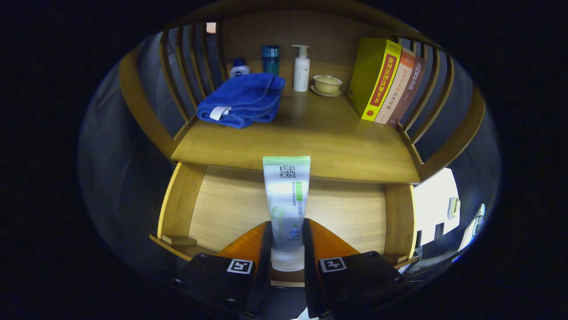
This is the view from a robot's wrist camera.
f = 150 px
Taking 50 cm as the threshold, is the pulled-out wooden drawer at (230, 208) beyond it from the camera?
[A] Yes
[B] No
B
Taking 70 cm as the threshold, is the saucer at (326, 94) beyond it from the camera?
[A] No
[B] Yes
A
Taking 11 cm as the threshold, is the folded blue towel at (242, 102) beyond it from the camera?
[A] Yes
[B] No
A
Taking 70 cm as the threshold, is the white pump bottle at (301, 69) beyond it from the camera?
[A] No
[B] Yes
A
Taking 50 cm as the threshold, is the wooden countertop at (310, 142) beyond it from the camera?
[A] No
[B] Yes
A
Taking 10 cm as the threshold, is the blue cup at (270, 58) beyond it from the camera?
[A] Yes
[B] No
A
